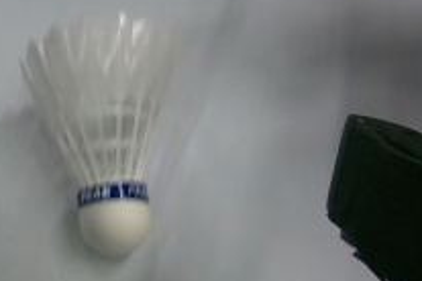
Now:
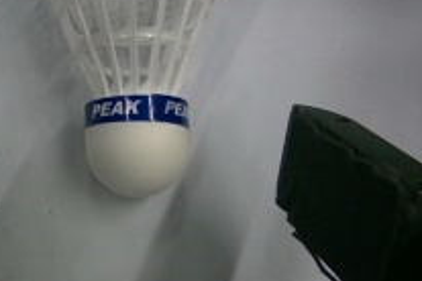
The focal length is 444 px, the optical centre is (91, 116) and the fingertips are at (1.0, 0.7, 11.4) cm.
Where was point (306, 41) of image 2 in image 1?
[237, 137]
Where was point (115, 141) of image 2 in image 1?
[98, 215]
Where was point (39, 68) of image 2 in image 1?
[44, 172]
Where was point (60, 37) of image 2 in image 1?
[56, 149]
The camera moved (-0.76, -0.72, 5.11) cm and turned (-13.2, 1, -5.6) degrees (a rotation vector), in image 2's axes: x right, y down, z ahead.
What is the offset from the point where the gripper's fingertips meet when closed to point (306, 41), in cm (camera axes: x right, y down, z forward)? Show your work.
Match in image 1: (237, 137)
Lens distortion: small
With the camera's turn undone = (237, 137) rotated by (13.2, -1, 5.6) degrees = (232, 48)
Shift in x = 232 − 306 = -74 px
Pixels from centre = 232 − 91 = 141 px
Depth = (focal length × move right − pixels from centre × move ahead) / shift = (444 × (-0.76) − 141 × 5.11) / (-74) = (-337.44 − 720.51) / (-74) = -1057.95 / (-74) = 14.3 cm
Right of the camera = (x − centre x) × depth / focal length = (306 − 91) × 14.3 / 444 = 6.9 cm
Down from the camera = (y − centre y) × depth / focal length = (41 − 116) × 14.3 / 444 = -2.4 cm
Offset = (right, down, depth) − fingertips = (6.9, -2.4, 14.3) − (1.0, 0.7, 11.4) = (5.9, -3.1, 2.9) cm
Between the fingers? no
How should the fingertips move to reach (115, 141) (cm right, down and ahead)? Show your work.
Match in image 1: (98, 215)
Lens distortion: small
With the camera's turn undone = (98, 215) rotated by (13.2, -1, 5.6) degrees = (86, 111)
Shift in y = 111 − 141 = -30 px
Pixels from centre = 111 − 116 = -5 px
Depth = (focal length × move down − pixels from centre × move ahead) / shift = (444 × (-0.72) − (-5) × 5.11) / (-30) = (-319.68 − (-25.55)) / (-30) = -294.13 / (-30) = 9.8 cm
Right of the camera = (x − centre x) × depth / focal length = (115 − 91) × 9.8 / 444 = 0.5 cm
Down from the camera = (y − centre y) × depth / focal length = (141 − 116) × 9.8 / 444 = 0.6 cm
Offset = (right, down, depth) − fingertips = (0.5, 0.6, 9.8) − (1.0, 0.7, 11.4) = (-0.5, -0.1, -1.6) cm
Between the fingers? yes
